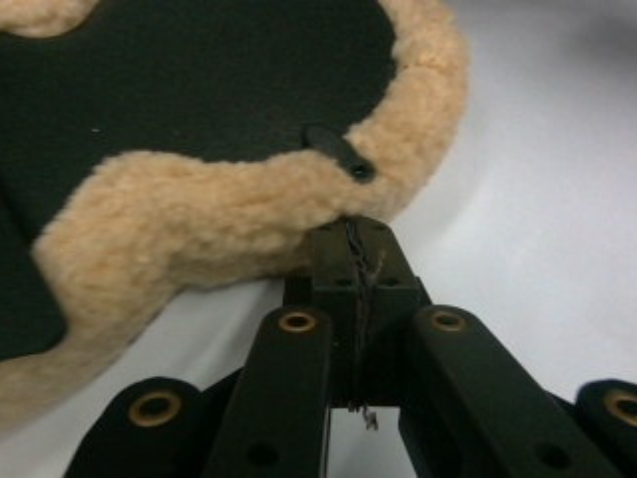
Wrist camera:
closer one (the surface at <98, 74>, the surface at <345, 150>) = the surface at <345, 150>
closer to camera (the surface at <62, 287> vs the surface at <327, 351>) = the surface at <327, 351>
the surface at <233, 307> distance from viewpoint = 10 centimeters
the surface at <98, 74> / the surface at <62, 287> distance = 8 centimeters
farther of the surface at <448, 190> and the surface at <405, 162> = the surface at <448, 190>
